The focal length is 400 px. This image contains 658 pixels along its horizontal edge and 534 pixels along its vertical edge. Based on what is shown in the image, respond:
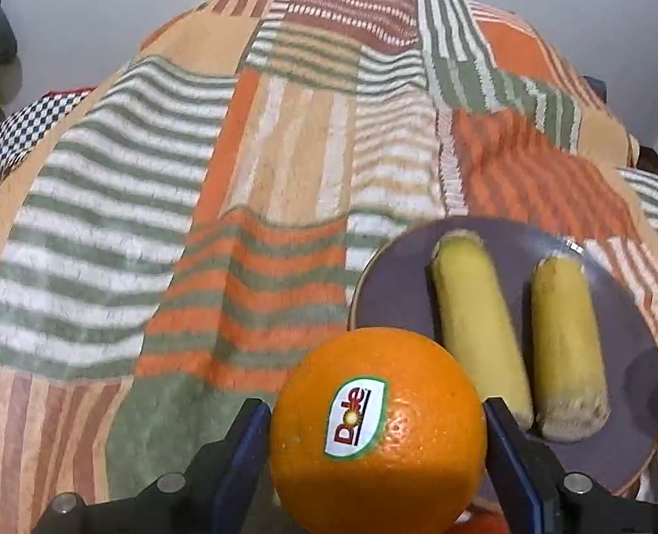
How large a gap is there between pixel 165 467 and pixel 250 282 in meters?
0.113

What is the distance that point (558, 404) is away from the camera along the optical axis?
0.146 metres

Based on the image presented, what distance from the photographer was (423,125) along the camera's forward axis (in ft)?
1.015

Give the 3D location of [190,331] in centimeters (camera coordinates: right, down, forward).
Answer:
(-6.9, 3.0, 18.4)

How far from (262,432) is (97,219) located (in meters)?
0.196

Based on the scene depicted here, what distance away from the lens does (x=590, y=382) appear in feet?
0.482

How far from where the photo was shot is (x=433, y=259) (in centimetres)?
21.8

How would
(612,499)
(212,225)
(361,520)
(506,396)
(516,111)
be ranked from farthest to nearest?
(516,111) > (212,225) > (506,396) > (361,520) > (612,499)

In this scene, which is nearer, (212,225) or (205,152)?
(212,225)

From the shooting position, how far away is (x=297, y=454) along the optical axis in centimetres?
8.9

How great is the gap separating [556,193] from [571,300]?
0.145 meters

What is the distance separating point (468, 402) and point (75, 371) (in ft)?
0.660

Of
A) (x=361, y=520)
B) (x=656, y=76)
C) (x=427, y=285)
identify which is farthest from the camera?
(x=656, y=76)

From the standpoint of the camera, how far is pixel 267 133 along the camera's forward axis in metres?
0.314

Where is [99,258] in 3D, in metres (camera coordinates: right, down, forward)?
(-0.143, -0.009, 0.214)

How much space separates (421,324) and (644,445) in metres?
0.141

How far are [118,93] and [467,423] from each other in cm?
33.1

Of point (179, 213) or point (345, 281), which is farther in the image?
point (179, 213)

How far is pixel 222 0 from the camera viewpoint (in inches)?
15.59

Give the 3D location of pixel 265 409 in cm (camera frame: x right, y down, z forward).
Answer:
(-1.8, 3.9, 10.3)

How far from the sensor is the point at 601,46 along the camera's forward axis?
1156 mm

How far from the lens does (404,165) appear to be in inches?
10.72

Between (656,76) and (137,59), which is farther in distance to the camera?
(656,76)
